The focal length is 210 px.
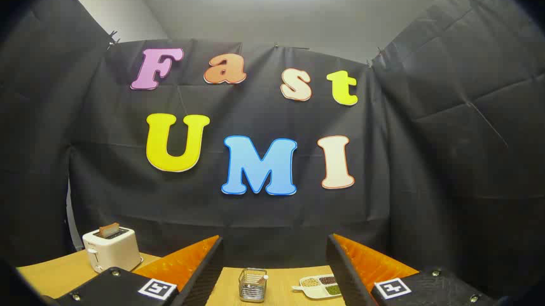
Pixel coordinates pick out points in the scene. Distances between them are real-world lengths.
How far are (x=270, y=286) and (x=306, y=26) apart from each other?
268.2 centimetres

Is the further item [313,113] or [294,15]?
[294,15]

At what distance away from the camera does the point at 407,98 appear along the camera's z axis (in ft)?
2.850

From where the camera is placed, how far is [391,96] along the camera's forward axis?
1.001 metres

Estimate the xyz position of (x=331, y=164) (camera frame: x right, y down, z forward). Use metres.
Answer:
(0.280, 0.060, 0.961)

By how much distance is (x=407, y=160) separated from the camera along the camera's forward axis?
82.7 cm

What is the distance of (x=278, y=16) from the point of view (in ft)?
6.380

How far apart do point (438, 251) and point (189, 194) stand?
112.6cm

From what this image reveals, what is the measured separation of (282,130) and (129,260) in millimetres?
967

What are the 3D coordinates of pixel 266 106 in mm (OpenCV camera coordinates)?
(-34, -273, 1052)

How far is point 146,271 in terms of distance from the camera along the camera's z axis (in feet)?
0.267

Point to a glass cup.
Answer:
(252, 285)

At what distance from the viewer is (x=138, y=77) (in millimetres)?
1031

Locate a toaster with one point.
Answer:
(111, 248)

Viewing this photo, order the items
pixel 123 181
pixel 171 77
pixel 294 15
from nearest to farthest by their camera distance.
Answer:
pixel 123 181
pixel 171 77
pixel 294 15

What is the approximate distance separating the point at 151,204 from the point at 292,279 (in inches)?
29.83

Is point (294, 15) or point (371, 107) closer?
point (371, 107)

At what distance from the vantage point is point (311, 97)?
1089 mm

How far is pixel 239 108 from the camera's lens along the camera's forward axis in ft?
3.428
